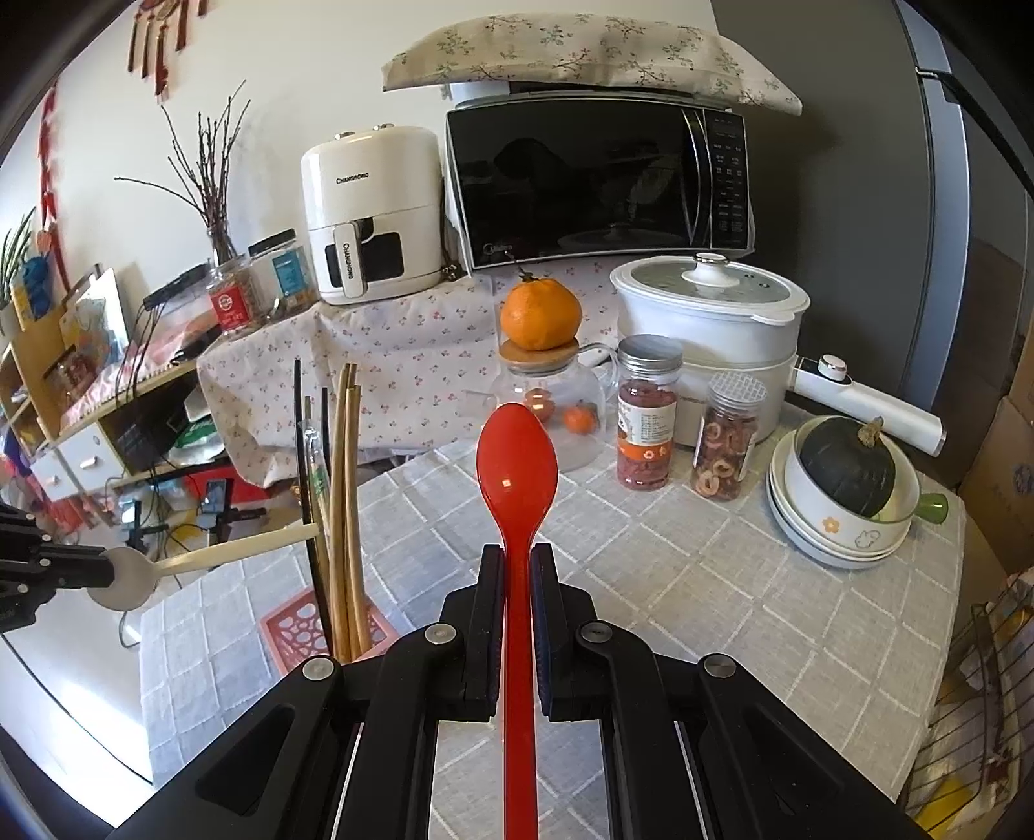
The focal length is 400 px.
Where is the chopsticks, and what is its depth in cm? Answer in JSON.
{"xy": [340, 517], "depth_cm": 21.3}
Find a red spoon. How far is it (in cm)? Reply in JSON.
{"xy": [517, 479], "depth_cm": 12.4}
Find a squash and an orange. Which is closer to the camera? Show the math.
Squash: pixel (847, 468), depth ≈ 24.5 cm
Orange: pixel (540, 313), depth ≈ 35.5 cm
Depths: 24.5 < 35.5
Answer: squash
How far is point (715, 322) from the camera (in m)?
0.319
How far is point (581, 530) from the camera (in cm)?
36.7
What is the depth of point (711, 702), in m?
0.056
